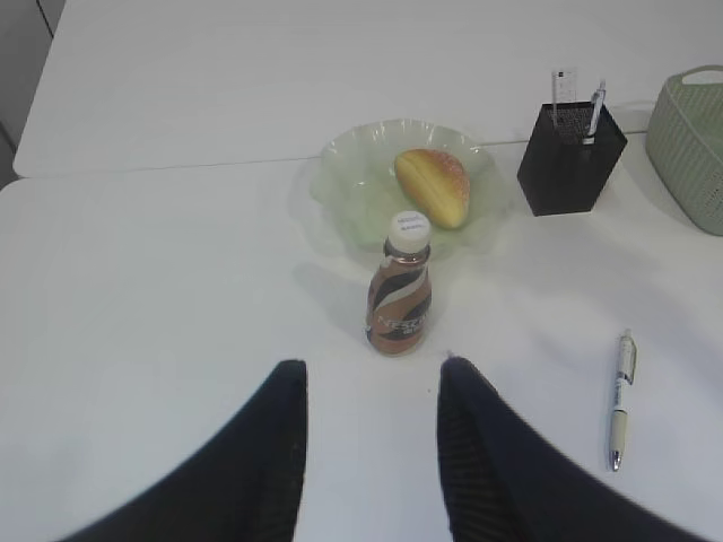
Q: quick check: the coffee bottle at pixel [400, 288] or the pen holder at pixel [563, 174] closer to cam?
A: the coffee bottle
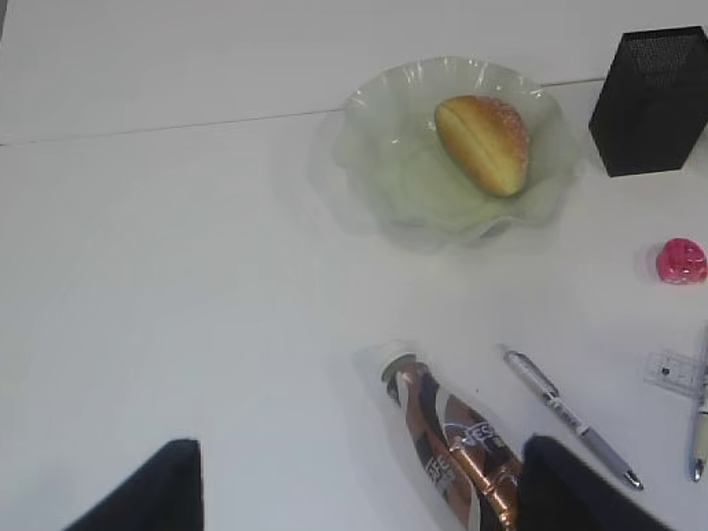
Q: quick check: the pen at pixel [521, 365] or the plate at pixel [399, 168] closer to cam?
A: the pen
